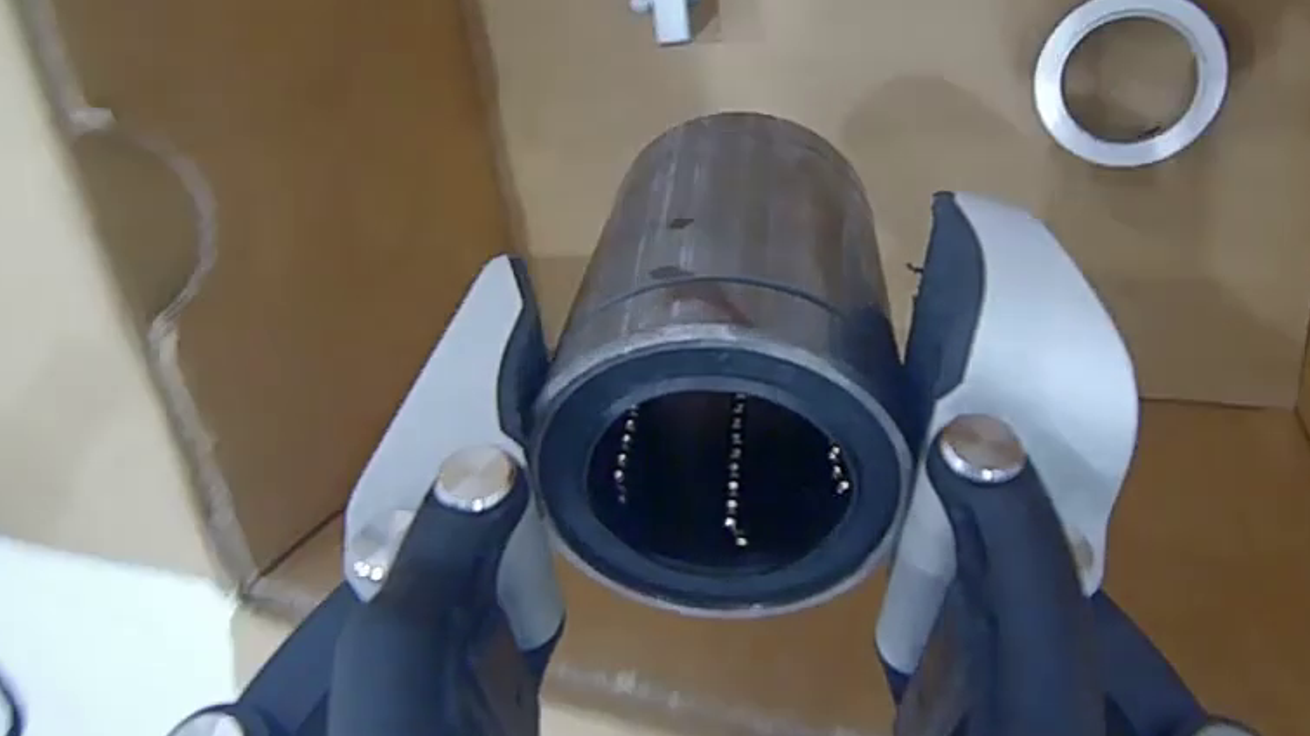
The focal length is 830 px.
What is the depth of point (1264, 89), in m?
0.23
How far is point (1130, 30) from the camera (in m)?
0.23
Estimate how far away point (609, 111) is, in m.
0.31
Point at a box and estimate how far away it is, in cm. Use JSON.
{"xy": [188, 6], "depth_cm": 21.1}
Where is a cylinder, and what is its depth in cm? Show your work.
Pixel: (719, 438)
Endpoints: (670, 607), (822, 139)
Size in the image = sqrt((822 - 670)^2 + (607 - 139)^2) = 492 px
True size ≈ 7.8 cm
Depth = focal length * true size / size in the image = 830 * 7.8 / 492 = 13.2 cm
